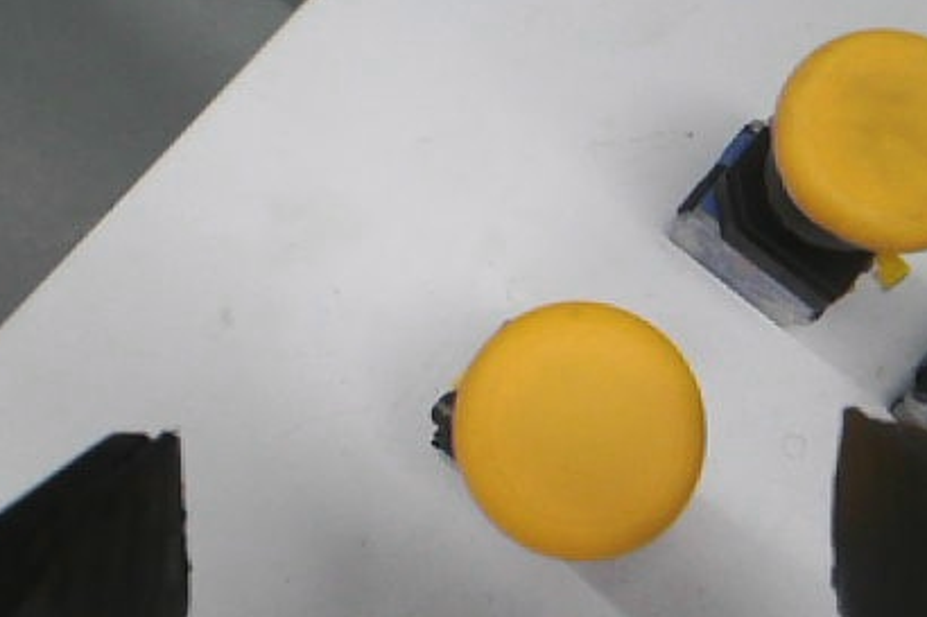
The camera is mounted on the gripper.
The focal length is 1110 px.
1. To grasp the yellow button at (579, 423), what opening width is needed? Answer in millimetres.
It measures about 38 millimeters.
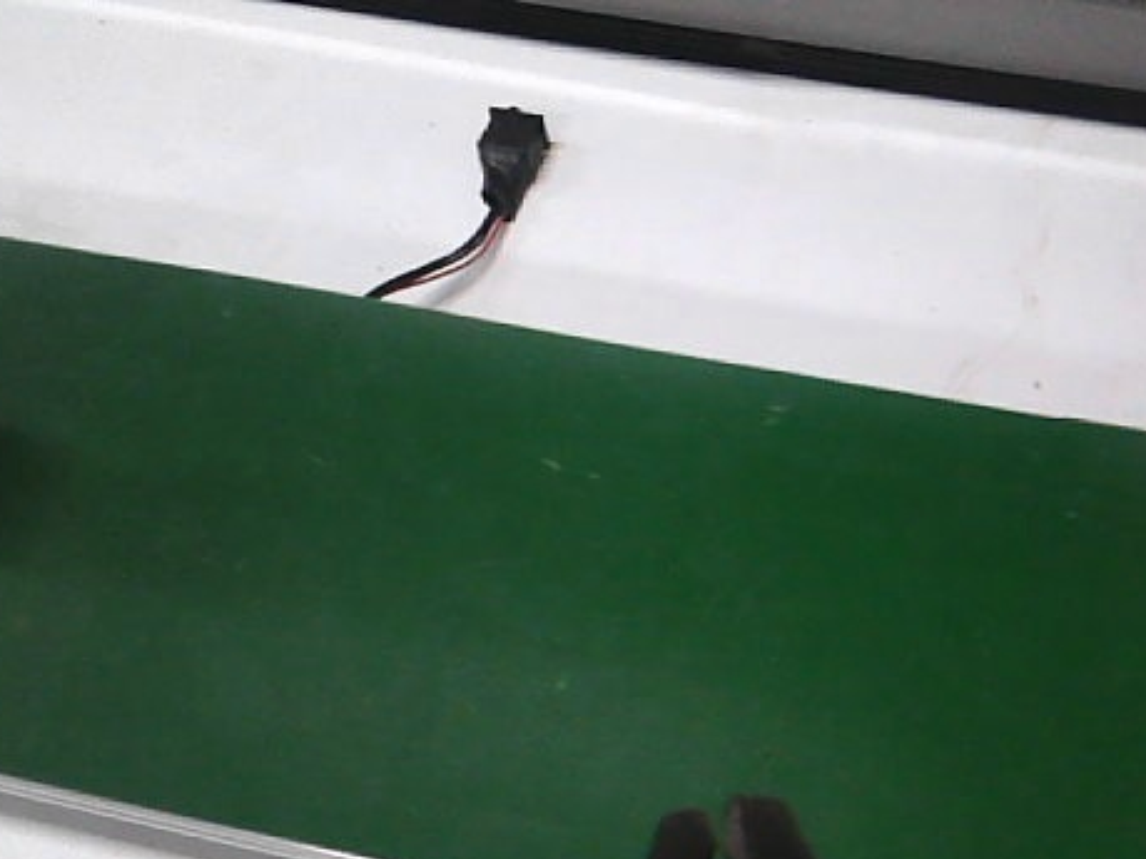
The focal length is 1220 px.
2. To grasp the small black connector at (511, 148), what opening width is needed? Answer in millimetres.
It measures about 21 millimeters.
